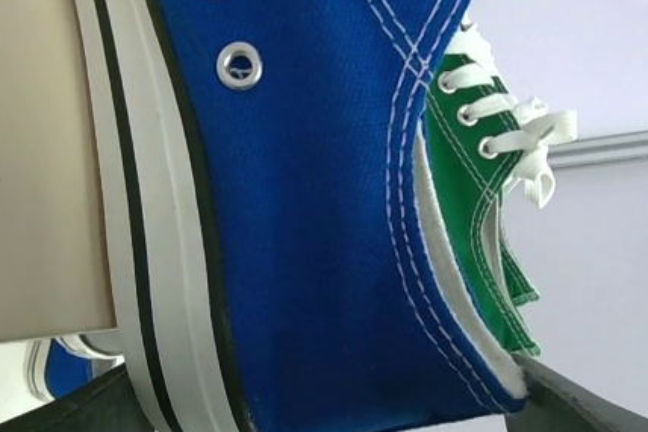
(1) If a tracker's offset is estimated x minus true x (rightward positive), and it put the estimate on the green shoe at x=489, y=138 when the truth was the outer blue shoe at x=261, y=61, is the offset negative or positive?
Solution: positive
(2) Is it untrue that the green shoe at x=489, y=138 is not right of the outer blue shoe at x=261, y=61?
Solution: yes
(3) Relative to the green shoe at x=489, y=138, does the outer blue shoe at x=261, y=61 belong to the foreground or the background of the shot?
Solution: the foreground
